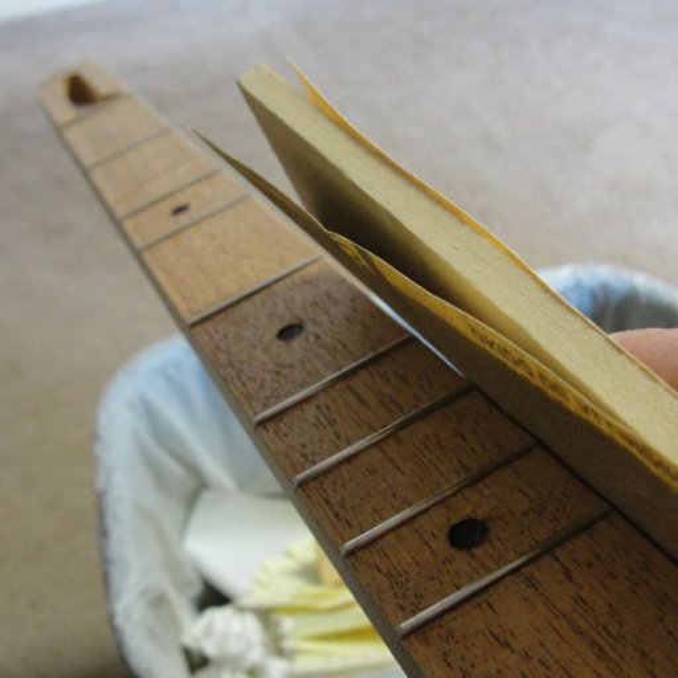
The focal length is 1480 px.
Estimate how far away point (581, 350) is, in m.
0.197
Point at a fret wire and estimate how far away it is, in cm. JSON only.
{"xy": [499, 572], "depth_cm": 21.7}
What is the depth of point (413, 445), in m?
0.242
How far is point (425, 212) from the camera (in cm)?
21.9
